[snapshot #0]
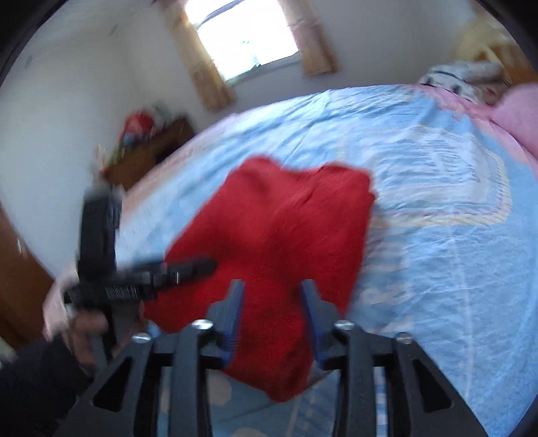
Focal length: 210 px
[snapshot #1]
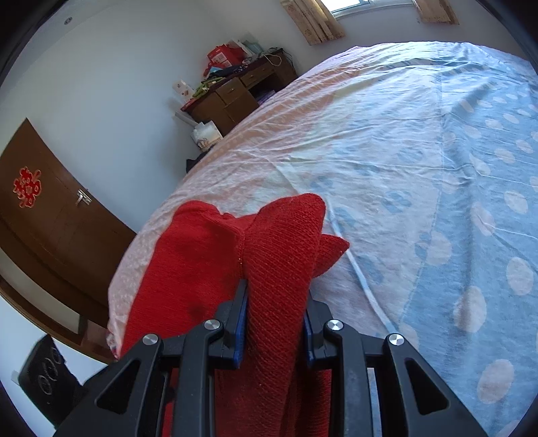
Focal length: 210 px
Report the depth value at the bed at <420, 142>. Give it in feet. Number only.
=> 0.6
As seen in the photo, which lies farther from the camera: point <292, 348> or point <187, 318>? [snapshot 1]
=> point <187, 318>
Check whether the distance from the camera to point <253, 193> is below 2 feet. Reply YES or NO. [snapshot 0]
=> YES
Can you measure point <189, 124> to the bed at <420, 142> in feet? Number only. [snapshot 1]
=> 6.8
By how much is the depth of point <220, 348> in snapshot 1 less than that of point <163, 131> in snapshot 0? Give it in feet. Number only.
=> 5.9
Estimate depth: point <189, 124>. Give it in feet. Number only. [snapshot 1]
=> 5.7
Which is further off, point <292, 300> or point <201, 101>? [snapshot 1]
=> point <201, 101>
